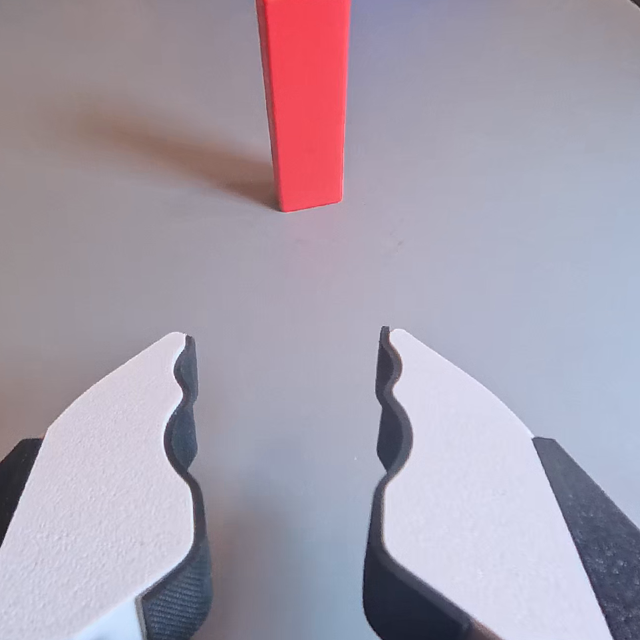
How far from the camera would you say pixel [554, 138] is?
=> It's 28.0 cm away.
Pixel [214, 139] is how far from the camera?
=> Approximately 28.5 cm.
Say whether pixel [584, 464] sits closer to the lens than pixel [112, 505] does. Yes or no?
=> no
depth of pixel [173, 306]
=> About 22.4 cm.
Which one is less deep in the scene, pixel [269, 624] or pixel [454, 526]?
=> It's pixel [454, 526].
